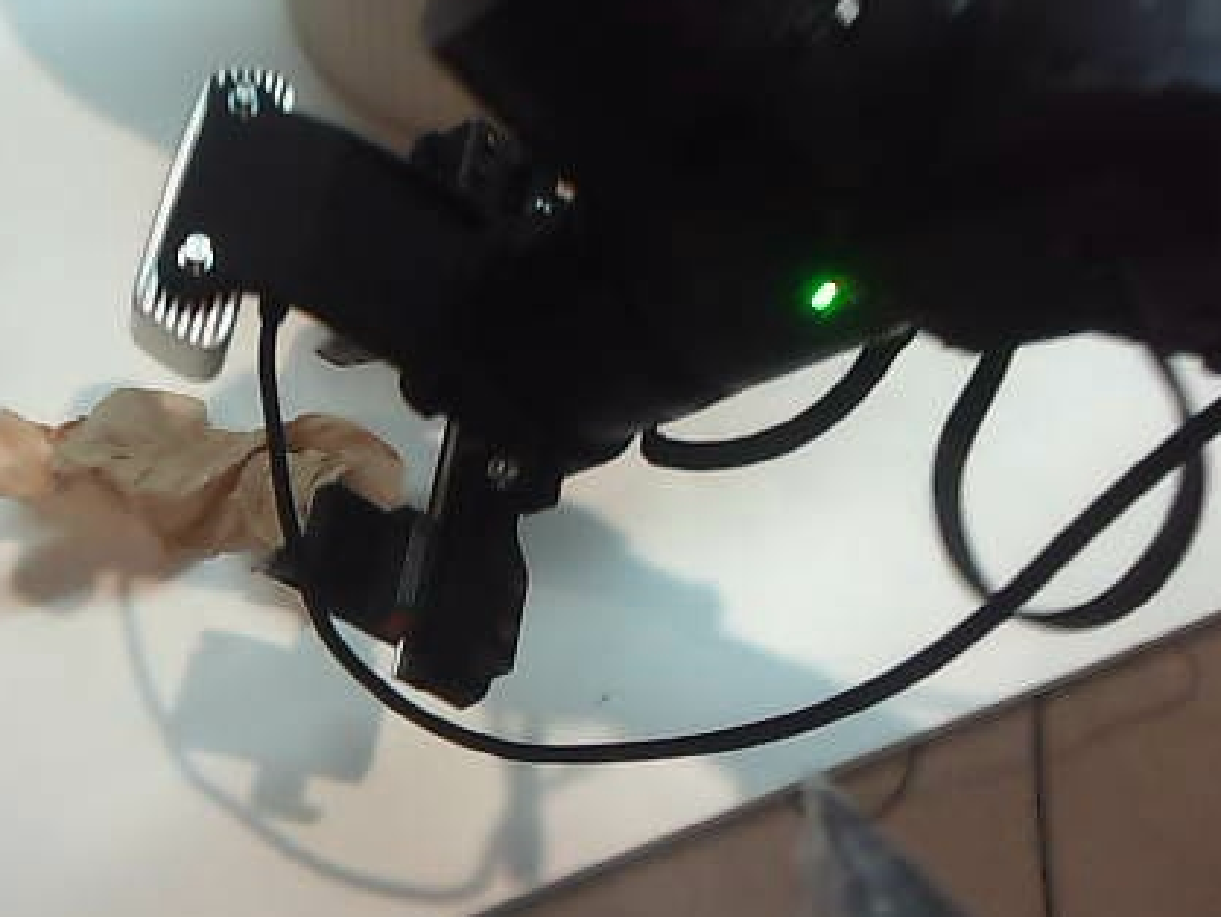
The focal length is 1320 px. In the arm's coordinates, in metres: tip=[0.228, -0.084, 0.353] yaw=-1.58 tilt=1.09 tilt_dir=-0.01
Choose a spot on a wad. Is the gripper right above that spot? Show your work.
Wad: at (173, 483)
Where the gripper would land: below the image
Gap right in the image: about -0.067 m
Gap up in the image: about 0.176 m
Image right, in the arm's axes = (cos(yaw), sin(yaw)) = (cos(-1.58), sin(-1.58)) = (-0.009, -1.000)
Image up, in the arm's axes = (-sin(yaw), cos(yaw)) = (1.000, -0.009)
Move = gap right * image right + gap up * image up = -0.067 * (-0.009, -1.000) + 0.176 * (1.000, -0.009) = (0.177, 0.065) m
New position = tip + move = (0.228, -0.084) + (0.177, 0.065) = (0.405, -0.019) m
Distance to move = sqrt(0.177^2 + 0.065^2) = 0.189 m
Lined up (within 0.02 m)? 0.189 >= 0.02, so no
